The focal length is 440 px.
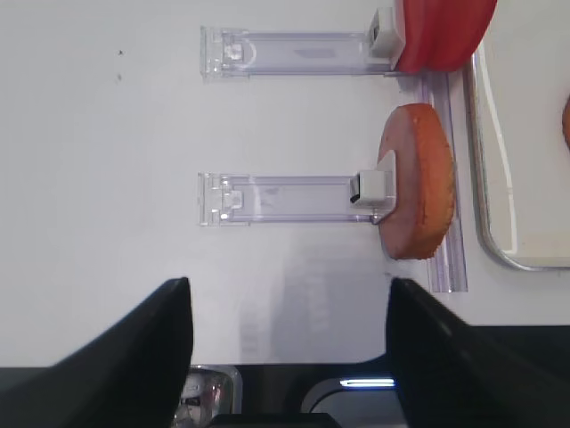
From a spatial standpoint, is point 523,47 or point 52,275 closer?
point 52,275

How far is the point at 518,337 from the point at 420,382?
0.862 feet

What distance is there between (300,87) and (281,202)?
9.1cm

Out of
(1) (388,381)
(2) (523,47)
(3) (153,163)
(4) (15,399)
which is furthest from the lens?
(2) (523,47)

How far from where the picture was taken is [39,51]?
335mm

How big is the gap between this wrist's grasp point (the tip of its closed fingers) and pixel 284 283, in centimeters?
19.0

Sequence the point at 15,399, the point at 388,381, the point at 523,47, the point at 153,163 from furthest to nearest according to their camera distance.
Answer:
1. the point at 523,47
2. the point at 153,163
3. the point at 388,381
4. the point at 15,399

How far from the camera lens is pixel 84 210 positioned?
1.028 feet

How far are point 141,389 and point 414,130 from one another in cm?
19.1

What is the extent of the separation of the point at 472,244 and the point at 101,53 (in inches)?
12.29

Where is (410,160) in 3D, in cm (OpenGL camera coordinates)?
(6.8, 1.8, -23.8)

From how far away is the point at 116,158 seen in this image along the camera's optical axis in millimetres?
321

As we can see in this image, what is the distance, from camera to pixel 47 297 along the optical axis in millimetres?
301

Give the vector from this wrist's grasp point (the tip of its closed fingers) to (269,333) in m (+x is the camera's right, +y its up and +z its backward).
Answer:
(-0.012, -0.068, -0.179)

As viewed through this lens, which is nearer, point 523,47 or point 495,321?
point 495,321

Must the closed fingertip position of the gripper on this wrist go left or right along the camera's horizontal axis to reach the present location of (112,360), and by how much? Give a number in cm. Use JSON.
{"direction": "left", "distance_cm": 3.1}

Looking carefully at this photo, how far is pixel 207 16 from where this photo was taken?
1.131 ft

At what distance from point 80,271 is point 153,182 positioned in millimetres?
79

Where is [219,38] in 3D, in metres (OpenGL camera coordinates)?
(-0.052, 0.121, -0.342)

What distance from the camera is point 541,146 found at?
331 millimetres

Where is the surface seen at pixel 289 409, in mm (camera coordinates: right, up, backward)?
(3, -144, -295)

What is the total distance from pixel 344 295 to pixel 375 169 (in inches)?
3.58

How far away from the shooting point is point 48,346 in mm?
295

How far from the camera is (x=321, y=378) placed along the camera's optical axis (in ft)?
0.97

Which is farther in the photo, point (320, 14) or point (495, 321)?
point (320, 14)

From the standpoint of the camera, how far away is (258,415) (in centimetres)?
29.4

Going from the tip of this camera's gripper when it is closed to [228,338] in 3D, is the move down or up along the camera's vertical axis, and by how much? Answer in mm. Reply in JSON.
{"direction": "down", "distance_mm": 71}
